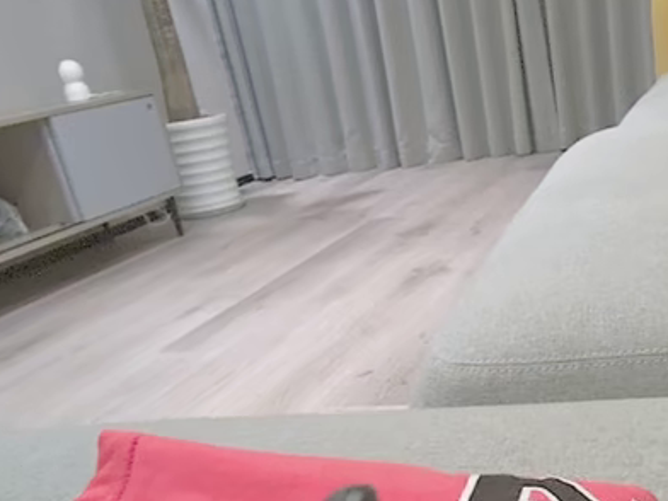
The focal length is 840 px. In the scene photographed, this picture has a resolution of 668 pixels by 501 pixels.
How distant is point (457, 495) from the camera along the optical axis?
268 millimetres

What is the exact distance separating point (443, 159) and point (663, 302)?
3378 mm

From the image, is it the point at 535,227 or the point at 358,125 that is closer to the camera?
the point at 535,227

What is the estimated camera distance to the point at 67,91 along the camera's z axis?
3.26m

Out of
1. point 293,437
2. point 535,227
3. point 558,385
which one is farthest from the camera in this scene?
point 535,227

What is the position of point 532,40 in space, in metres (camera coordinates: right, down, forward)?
(0.824, -0.868, 3.651)

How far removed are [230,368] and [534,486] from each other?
1537 mm

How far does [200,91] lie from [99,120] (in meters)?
0.92

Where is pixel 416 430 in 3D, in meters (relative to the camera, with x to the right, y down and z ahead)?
(0.041, 0.092, 0.437)

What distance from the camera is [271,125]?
426.6cm

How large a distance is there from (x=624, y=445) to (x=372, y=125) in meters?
3.75

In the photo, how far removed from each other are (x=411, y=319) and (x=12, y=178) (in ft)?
5.31

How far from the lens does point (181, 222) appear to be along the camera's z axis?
3412mm

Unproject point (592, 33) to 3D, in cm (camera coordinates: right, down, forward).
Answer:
(104.6, -88.7, 353.8)

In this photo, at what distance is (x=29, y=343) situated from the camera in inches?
90.06

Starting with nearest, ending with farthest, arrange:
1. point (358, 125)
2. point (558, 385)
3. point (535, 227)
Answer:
point (558, 385)
point (535, 227)
point (358, 125)

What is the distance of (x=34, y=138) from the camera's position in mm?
2899

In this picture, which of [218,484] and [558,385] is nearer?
[218,484]

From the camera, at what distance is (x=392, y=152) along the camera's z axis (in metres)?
4.04

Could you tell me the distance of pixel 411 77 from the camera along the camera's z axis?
391.7cm

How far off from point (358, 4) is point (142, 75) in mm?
940

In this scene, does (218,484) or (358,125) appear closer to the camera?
(218,484)

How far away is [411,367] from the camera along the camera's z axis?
1.57m
